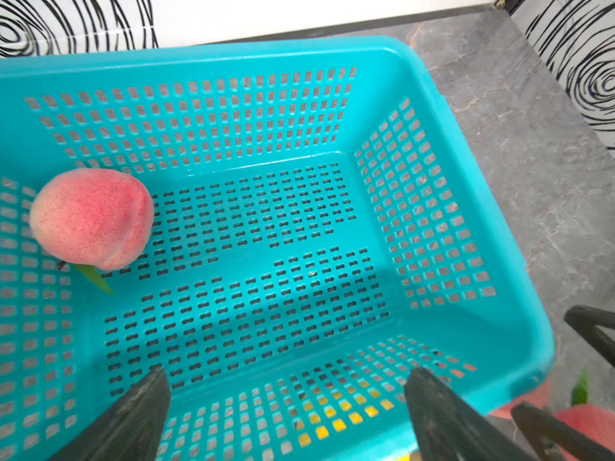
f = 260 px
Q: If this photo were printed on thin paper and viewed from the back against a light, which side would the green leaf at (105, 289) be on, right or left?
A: Right.
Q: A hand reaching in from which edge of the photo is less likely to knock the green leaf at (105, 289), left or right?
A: Right.
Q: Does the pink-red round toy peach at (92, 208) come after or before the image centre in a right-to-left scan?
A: After.
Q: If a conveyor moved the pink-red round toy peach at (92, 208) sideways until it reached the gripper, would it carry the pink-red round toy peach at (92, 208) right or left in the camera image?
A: Right.
